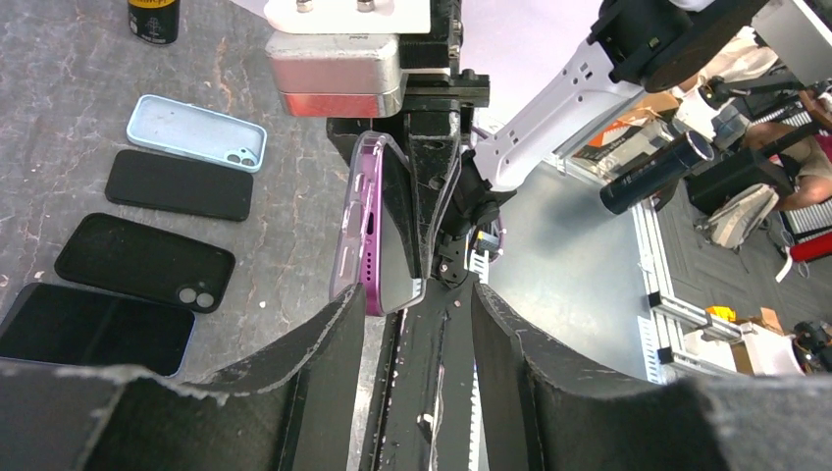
distance camera the black phone case at x=126, y=257
A: 702 millimetres
B: 435 millimetres
C: 1828 millimetres
D: 1133 millimetres
B

Determine whether the black phone case at x=126, y=257 is wider than 100 millimetres.
A: Yes
B: No
B

the depth at the light blue case at x=178, y=128?
A: 270 millimetres
B: 2012 millimetres
C: 528 millimetres
D: 1030 millimetres
C

Estimate the distance that separates the black phone case at x=126, y=257 and the light blue case at x=178, y=128.
A: 286 millimetres
B: 183 millimetres
C: 75 millimetres
D: 117 millimetres
B

